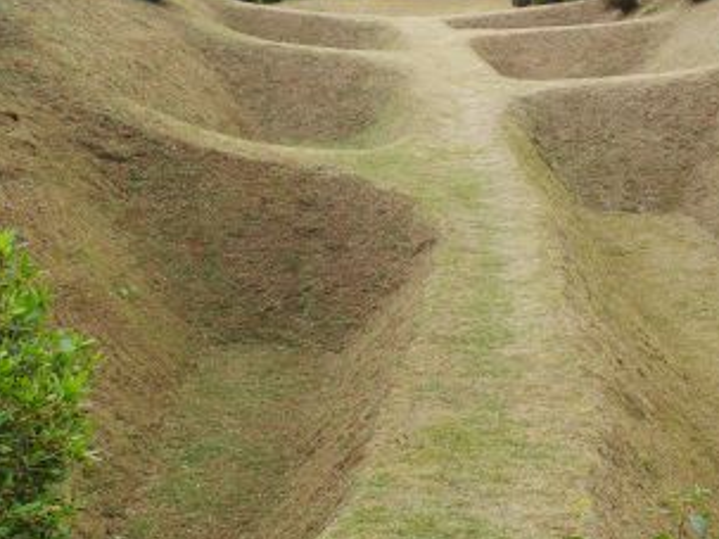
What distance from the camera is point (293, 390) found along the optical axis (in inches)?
395

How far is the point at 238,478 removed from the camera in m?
8.58

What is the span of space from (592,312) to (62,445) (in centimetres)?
688

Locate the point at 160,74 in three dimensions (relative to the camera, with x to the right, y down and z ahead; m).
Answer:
(-3.53, -3.49, 16.69)

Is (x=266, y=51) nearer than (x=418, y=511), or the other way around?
(x=418, y=511)

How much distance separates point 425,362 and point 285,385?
256cm

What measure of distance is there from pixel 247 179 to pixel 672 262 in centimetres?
608

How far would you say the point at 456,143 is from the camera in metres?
14.0

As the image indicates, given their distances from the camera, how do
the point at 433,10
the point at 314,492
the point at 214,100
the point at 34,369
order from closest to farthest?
the point at 34,369
the point at 314,492
the point at 214,100
the point at 433,10

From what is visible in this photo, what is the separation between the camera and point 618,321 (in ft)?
31.9

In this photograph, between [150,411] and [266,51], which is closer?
[150,411]

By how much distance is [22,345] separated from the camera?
332 centimetres

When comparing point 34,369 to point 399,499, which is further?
point 399,499

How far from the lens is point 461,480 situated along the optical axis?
6.41m

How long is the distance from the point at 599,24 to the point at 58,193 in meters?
17.1

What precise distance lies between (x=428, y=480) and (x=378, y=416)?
1.19m

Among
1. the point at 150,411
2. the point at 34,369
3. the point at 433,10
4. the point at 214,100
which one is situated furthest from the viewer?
the point at 433,10

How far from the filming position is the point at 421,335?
847cm

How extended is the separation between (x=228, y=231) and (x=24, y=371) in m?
8.96

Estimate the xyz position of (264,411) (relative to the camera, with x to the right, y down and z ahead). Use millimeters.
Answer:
(-954, 1449, 9711)

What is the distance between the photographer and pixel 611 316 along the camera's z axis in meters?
9.70

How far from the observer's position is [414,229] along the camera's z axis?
434 inches

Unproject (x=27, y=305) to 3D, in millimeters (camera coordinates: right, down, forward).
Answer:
(-1177, 121, 3441)
